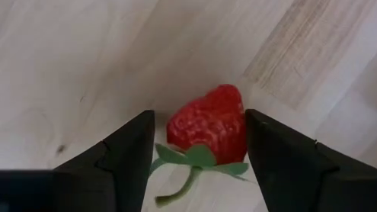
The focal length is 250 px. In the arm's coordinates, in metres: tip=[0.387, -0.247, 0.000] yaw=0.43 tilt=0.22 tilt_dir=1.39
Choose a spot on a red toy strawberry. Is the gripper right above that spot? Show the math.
Red toy strawberry: at (208, 130)
Spot straight below the gripper: (193, 120)
Offset right in the picture ~ 0.001 m
Offset up in the picture ~ 0.003 m
Picture right, in the arm's axes = (cos(yaw), sin(yaw)) = (cos(0.43), sin(0.43)) = (0.909, 0.417)
Picture up, in the arm's axes = (-sin(yaw), cos(yaw)) = (-0.417, 0.909)
Move = offset right * picture right + offset up * picture up = 0.001 * (0.909, 0.417) + 0.003 * (-0.417, 0.909) = (0.000, 0.003) m
Goal = tip + move = (0.387, -0.247) + (0.000, 0.003) = (0.387, -0.244) m
Distance to move = sqrt(0.000**2 + 0.003**2) = 0.003 m
Lined up (within 0.02 m)? 0.003 < 0.02, so yes
